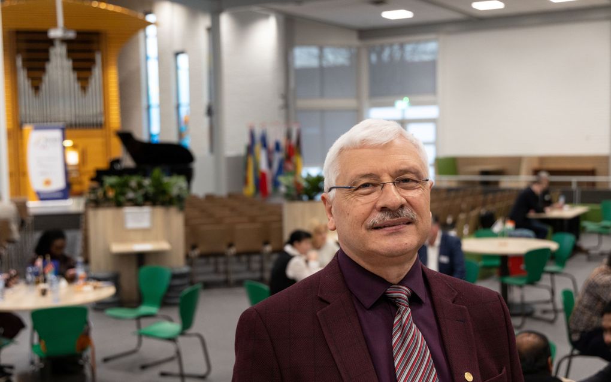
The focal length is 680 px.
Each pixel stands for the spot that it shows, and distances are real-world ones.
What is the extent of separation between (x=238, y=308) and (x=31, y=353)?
2.69 m

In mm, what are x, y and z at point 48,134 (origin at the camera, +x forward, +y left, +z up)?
(16375, 6136, 1353)

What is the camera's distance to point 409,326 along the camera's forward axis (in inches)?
52.0

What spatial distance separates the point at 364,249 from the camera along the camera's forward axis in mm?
1352

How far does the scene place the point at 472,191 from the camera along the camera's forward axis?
52.6 feet

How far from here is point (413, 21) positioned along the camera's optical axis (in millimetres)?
20438

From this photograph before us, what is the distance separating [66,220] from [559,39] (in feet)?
45.6

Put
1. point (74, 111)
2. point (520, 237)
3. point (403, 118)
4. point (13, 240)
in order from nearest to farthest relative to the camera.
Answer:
point (520, 237) → point (13, 240) → point (74, 111) → point (403, 118)

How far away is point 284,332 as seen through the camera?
1.32 meters

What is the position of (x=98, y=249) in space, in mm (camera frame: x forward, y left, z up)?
(8742, 2641, -753)

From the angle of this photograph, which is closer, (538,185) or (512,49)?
(538,185)

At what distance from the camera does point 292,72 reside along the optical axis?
2075 cm

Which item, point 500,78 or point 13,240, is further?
point 500,78

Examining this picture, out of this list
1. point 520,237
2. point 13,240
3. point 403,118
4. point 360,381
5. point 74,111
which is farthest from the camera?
point 403,118

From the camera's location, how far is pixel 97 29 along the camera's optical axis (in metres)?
18.4

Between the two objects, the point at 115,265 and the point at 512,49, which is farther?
the point at 512,49

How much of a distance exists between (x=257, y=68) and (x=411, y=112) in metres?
5.48

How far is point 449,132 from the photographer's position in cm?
2114

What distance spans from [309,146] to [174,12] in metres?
6.18

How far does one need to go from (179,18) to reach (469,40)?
339 inches

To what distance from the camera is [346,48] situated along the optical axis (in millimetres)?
22156

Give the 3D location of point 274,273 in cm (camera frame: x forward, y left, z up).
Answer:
(581, 26, -70)

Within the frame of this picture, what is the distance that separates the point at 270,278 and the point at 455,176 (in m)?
14.1
